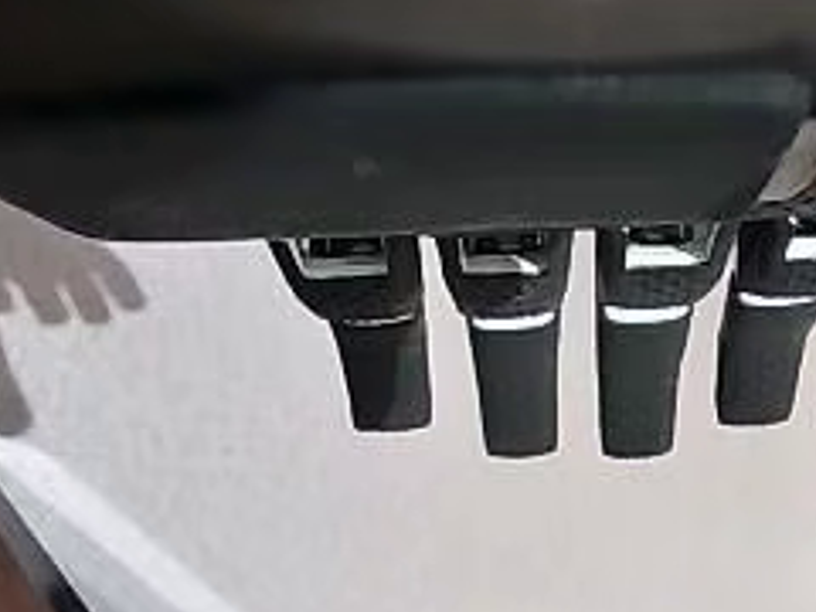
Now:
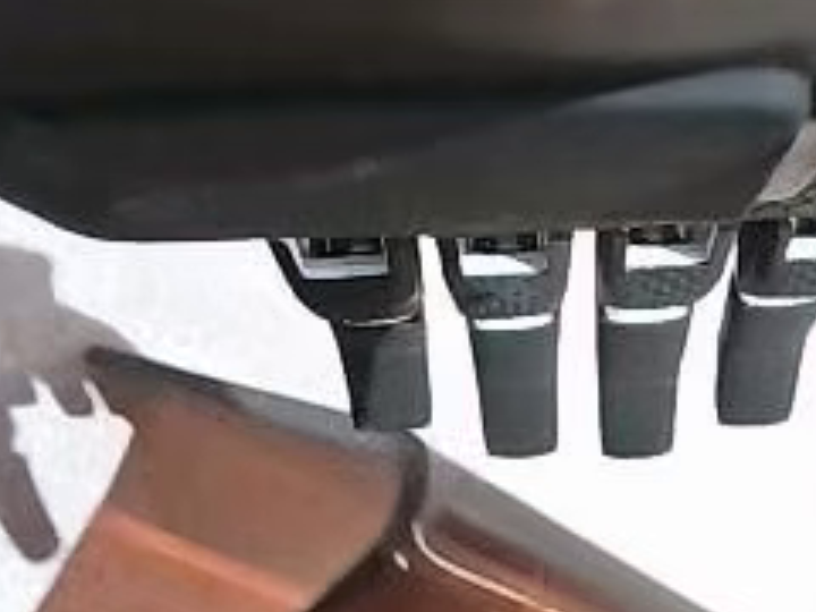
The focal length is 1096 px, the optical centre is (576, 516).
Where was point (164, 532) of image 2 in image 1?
out of view
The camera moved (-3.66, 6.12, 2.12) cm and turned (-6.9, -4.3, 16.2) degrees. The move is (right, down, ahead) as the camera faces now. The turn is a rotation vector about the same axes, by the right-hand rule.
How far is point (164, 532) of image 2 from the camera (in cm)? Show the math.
Same point in image 1: out of view, so can't triangulate
Depth ≈ 59.9 cm
